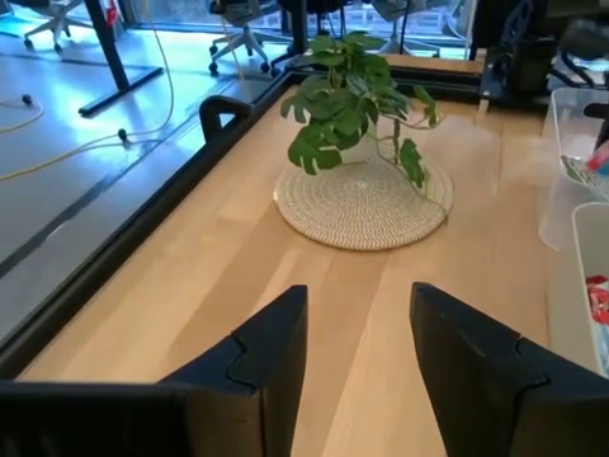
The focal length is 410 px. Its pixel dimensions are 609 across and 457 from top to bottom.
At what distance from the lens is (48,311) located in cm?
33.9

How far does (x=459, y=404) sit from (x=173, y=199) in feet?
1.399

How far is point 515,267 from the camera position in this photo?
1.220 feet

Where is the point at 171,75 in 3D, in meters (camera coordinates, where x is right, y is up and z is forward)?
(-0.971, 1.121, 3.022)

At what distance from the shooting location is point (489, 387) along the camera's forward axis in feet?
0.210

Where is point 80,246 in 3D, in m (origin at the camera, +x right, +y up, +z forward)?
(-0.923, -0.076, 1.694)

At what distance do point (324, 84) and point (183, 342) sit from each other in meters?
0.275

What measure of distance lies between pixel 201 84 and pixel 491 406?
3080 mm

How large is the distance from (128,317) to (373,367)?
20.8 centimetres

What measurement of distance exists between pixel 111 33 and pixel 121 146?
98.6 cm

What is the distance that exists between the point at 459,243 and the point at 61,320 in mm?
365

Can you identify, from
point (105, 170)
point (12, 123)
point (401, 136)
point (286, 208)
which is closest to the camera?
point (286, 208)

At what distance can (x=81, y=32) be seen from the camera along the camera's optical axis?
3.668 metres

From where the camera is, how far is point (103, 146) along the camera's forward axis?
230.5 cm

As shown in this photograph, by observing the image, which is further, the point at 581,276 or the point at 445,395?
the point at 581,276

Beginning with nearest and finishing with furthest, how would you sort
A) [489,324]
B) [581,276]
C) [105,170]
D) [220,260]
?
[489,324], [581,276], [220,260], [105,170]

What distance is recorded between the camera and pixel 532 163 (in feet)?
1.618

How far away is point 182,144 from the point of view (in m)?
2.292

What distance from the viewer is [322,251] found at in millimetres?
399

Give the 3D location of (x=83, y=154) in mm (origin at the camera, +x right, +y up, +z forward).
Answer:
(-1212, 406, 2255)

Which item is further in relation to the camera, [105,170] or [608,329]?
[105,170]

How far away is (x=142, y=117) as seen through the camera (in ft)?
8.370

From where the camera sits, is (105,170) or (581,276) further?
(105,170)
